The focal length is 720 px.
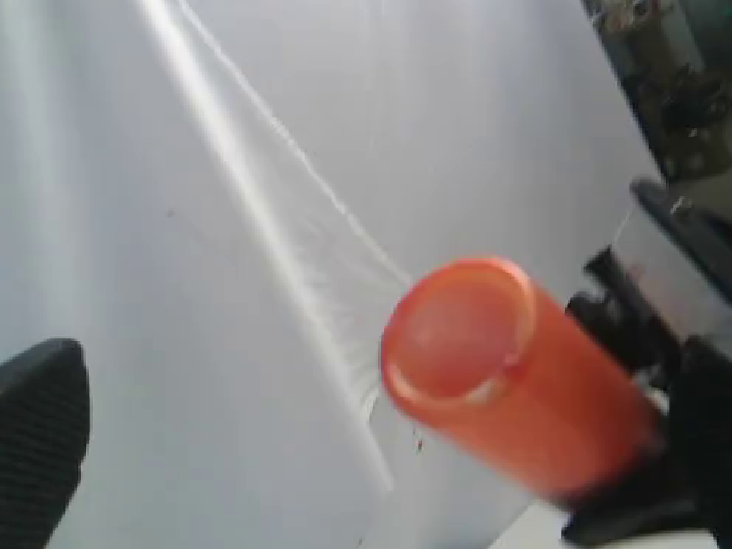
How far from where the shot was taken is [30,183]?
21.34 inches

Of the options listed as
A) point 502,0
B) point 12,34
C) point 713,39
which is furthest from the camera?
point 713,39

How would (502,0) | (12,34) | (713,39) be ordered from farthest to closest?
(713,39) > (502,0) > (12,34)

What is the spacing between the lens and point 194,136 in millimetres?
600

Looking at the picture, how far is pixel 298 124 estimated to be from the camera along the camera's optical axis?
66.3cm

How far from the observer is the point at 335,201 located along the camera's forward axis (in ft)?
2.233

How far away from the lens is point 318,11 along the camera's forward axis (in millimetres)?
684

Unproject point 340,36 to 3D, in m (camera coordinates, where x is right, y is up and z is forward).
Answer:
(-0.025, 0.233, 0.696)

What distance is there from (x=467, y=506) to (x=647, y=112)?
390.3 centimetres

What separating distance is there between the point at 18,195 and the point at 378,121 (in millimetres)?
335

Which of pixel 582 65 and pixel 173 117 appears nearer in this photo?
pixel 173 117

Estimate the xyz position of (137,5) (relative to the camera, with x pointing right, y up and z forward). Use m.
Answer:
(-0.185, 0.219, 0.583)

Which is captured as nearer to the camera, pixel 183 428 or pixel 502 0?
pixel 183 428

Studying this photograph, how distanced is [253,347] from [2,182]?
0.230m

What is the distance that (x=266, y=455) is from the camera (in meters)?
0.629

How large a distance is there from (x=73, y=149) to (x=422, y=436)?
0.423 meters

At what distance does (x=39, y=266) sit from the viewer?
54.5 cm

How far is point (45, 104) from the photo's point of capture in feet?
1.801

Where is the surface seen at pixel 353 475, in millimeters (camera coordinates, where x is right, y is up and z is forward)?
(-11, -181, 673)

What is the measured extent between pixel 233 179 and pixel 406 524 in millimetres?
377

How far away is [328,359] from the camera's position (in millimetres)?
657

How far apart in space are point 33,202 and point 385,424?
0.374 m
